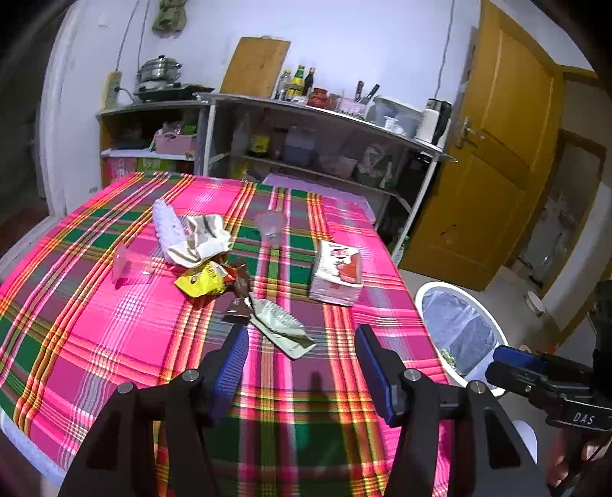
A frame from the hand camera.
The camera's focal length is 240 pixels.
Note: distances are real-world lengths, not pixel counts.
The direct distance between pixel <347, 202> and pixel <208, 165> works out to 0.761 m.
Of pixel <210, 242> and pixel <461, 190>, the lower depth value goes to pixel <210, 242>.
In camera coordinates, pixel <347, 202> has a depth of 0.531 m.
The distance between the camera and pixel <310, 447> comes out to 0.131 m.
In this image, the depth of pixel <208, 165> is roughly 0.956 m.
